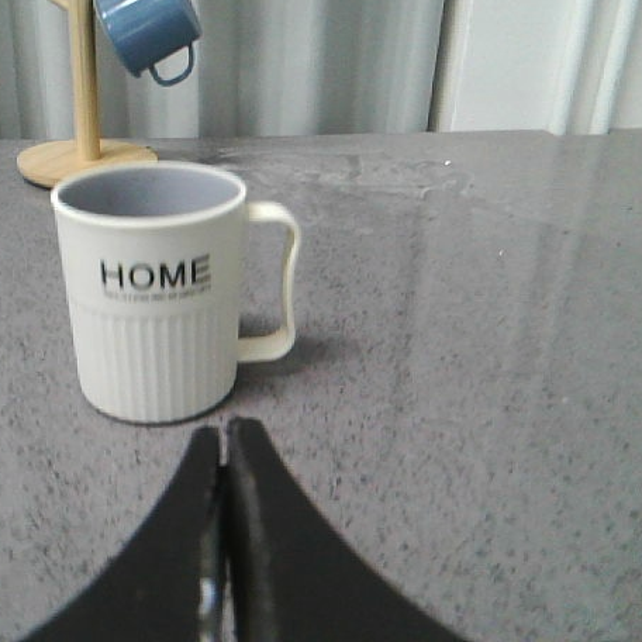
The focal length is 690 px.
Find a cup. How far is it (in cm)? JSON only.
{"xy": [149, 233], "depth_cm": 26.6}
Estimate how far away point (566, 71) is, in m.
0.755
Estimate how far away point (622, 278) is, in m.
0.452
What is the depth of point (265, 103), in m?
0.791
